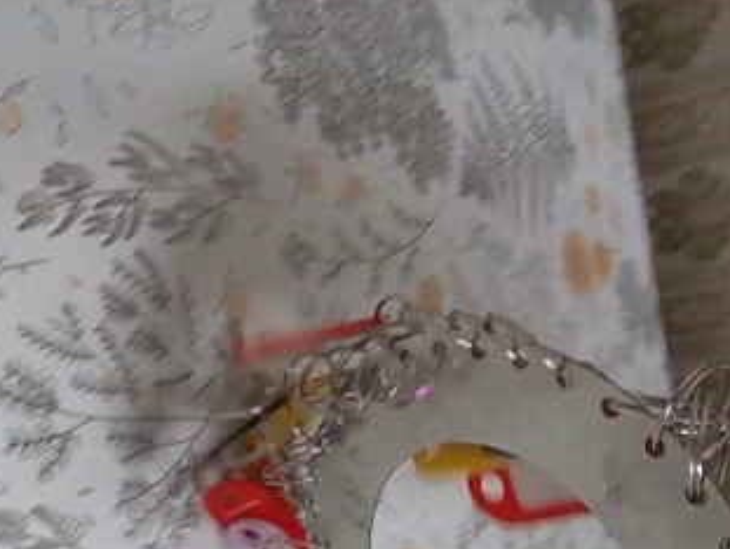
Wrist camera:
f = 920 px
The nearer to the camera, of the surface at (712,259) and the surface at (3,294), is the surface at (3,294).
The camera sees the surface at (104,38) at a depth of 28.6 centimetres.
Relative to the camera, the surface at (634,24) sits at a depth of 73.9 centimetres.
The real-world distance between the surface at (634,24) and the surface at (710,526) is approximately 62.8 centimetres.
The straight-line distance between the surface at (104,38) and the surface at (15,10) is 3.2 centimetres.
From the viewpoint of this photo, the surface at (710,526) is 17.1 centimetres away.
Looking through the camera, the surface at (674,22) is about 72.3 centimetres away.
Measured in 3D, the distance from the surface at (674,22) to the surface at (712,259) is 17.5 centimetres.
